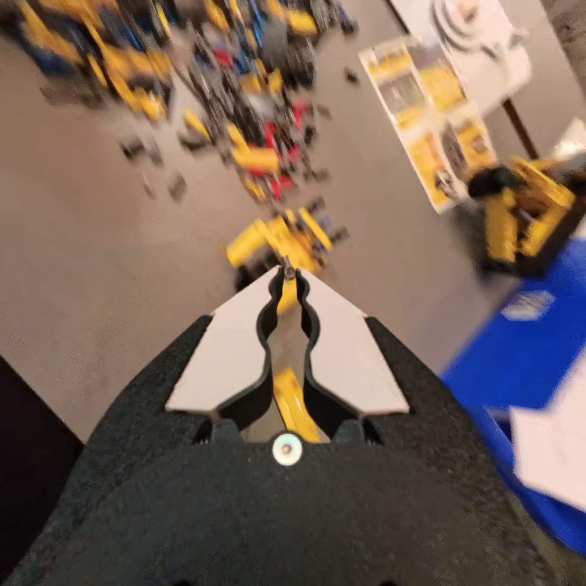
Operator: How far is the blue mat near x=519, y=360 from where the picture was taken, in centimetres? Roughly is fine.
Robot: 22 cm
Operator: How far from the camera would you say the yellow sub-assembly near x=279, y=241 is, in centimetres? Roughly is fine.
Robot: 21 cm
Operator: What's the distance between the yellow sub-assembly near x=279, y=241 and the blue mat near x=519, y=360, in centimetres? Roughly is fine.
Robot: 24 cm
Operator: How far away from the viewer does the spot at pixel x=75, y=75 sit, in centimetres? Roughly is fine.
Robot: 19 cm
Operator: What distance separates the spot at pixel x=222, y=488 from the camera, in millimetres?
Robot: 46 mm
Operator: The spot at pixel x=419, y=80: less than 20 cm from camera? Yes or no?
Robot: no
